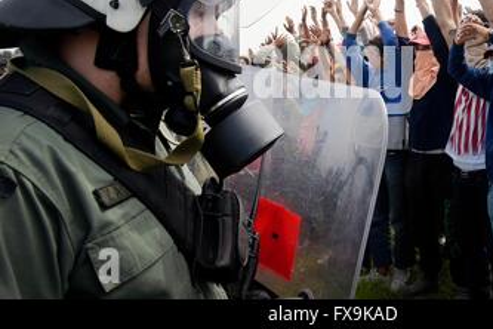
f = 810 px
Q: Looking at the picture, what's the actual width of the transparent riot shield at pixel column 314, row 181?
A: 0.49m
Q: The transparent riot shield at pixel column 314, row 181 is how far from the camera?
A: 2.69m
